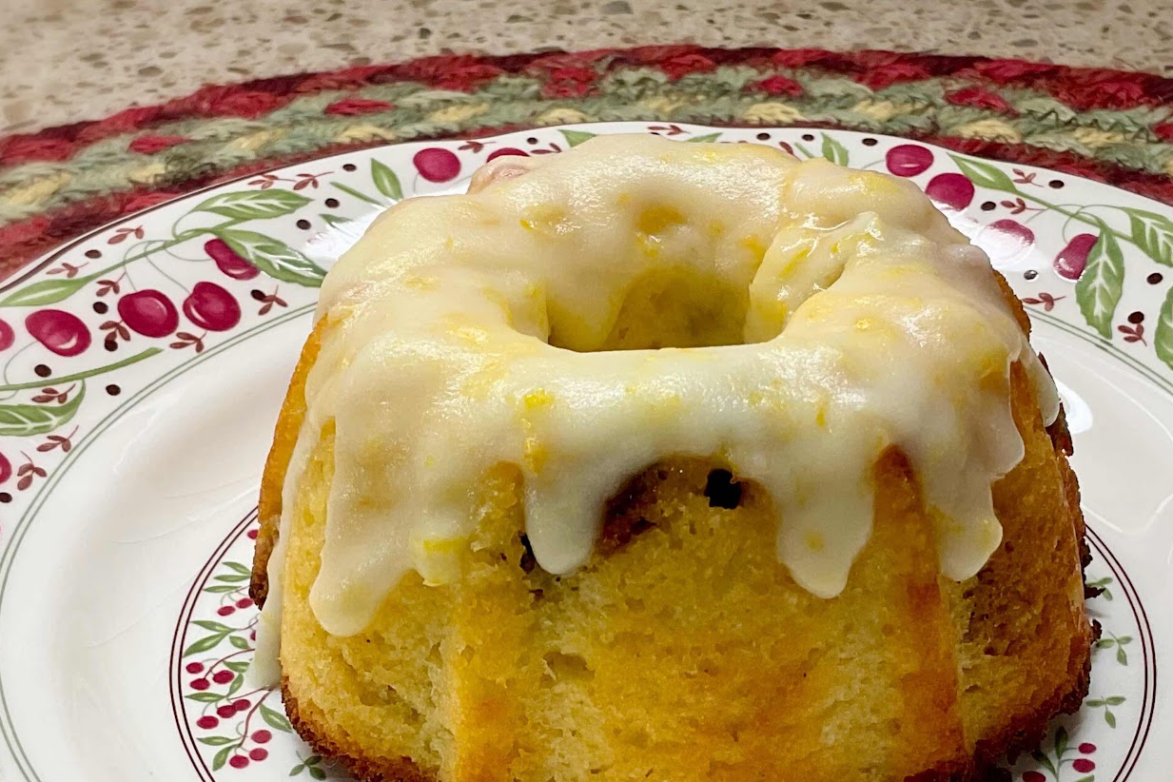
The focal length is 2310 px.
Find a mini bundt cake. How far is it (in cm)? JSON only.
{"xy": [668, 507], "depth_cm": 26.4}
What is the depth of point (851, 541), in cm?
26.4
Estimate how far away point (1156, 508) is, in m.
0.329
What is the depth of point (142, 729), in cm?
30.0
